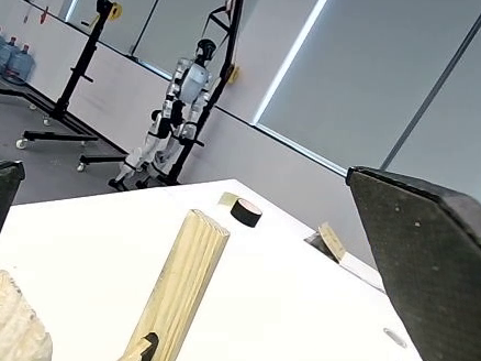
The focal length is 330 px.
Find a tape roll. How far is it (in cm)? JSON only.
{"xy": [245, 211], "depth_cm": 103.1}
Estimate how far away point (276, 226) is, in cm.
119.9
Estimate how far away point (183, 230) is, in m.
0.21
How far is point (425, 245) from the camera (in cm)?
6.5
